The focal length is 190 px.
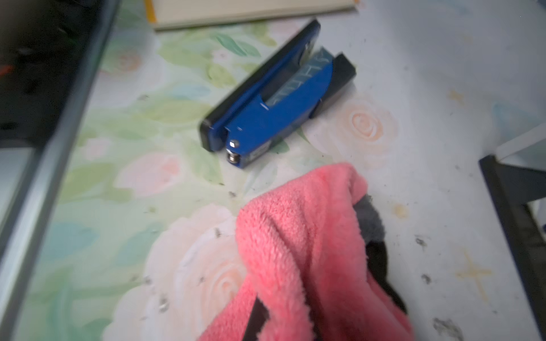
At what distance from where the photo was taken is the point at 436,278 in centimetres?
13.6

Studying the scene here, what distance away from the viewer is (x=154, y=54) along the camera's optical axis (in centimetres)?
18.8

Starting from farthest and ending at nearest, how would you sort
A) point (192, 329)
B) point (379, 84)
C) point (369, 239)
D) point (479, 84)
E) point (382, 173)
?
point (479, 84), point (379, 84), point (382, 173), point (369, 239), point (192, 329)

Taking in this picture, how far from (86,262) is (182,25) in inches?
8.48

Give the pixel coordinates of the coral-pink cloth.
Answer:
(301,236)

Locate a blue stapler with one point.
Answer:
(274,97)

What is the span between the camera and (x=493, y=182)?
171mm

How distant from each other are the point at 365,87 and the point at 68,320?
0.935 ft

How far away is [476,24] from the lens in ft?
0.984

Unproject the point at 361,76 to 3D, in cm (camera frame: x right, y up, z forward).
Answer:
(9.5, 10.4, 21.3)

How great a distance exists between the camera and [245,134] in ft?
0.431

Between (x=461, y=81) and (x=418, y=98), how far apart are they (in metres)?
0.080

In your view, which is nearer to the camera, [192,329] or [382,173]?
[192,329]

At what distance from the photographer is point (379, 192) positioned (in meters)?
0.157

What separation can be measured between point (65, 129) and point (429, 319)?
0.289 m

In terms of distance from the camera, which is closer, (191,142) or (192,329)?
(192,329)

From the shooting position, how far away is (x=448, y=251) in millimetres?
145

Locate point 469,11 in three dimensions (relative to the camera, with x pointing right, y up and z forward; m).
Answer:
(0.319, 0.255, 0.316)

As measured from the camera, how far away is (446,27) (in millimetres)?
284
